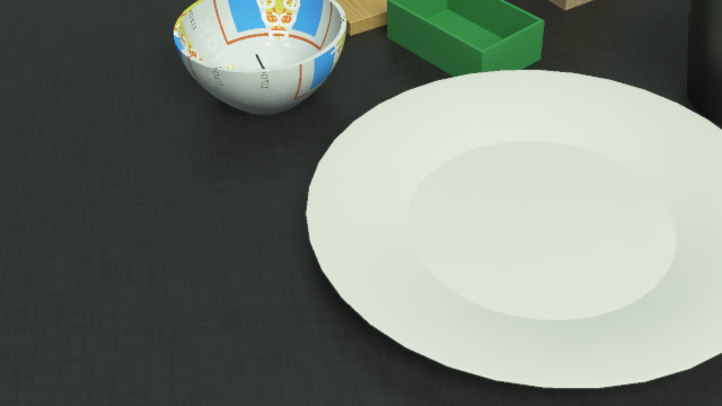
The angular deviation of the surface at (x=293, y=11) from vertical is 21°.
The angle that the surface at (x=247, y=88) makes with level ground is 73°.
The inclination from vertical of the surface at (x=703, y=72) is 9°.
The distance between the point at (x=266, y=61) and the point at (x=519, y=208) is 18.7 cm.
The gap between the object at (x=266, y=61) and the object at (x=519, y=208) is 3.2 cm.
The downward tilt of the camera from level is 41°.
